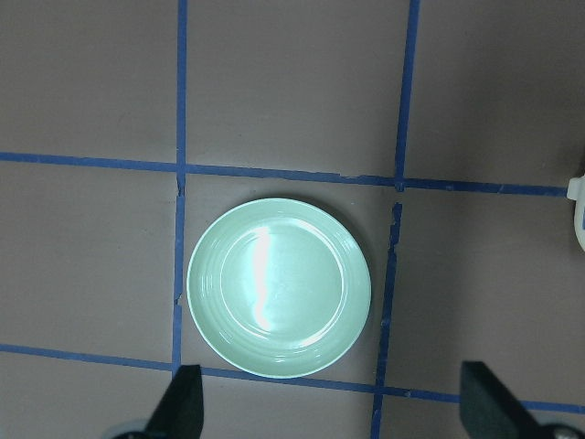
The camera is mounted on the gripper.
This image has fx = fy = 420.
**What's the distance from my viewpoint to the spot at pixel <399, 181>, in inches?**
~18.0 inches.

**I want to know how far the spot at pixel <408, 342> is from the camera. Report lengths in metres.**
~0.481 metres.

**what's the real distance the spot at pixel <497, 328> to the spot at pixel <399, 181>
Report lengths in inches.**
~7.8 inches.

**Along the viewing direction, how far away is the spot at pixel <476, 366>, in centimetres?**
~14.1 centimetres.

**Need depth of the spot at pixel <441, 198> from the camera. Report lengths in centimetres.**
~45.4 centimetres.

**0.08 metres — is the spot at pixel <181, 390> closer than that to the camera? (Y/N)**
N.

